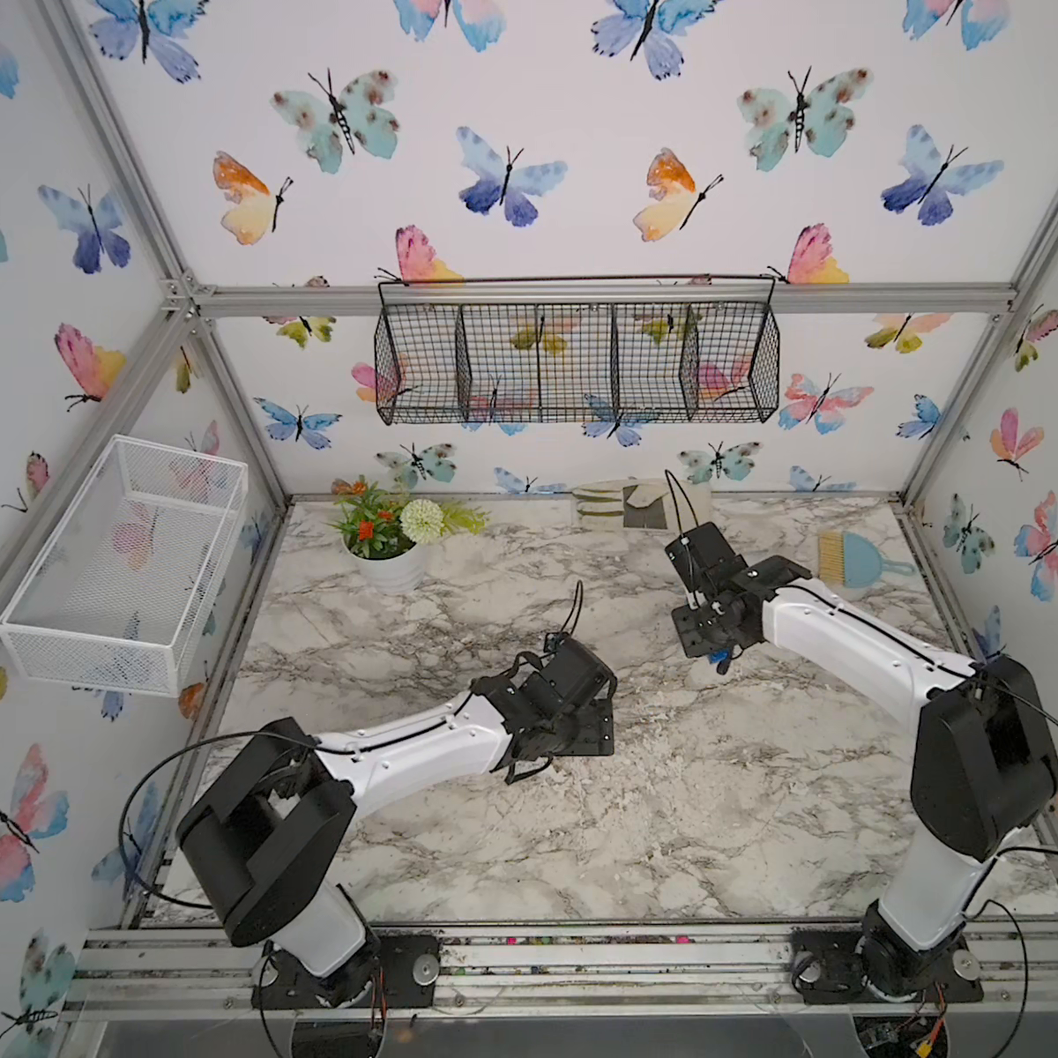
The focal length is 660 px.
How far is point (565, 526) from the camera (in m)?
1.192
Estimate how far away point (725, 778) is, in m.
0.901
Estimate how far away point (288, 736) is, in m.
0.472
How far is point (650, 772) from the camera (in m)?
0.906
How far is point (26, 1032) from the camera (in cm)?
68.3
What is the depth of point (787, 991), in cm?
74.6
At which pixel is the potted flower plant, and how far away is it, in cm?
(372, 523), 97.7 cm
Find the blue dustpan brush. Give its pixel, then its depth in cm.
(845, 559), 113.8 cm
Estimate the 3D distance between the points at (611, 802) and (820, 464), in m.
0.721
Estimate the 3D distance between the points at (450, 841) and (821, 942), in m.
0.457
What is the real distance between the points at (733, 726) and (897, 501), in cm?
60.8
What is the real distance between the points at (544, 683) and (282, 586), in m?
0.623
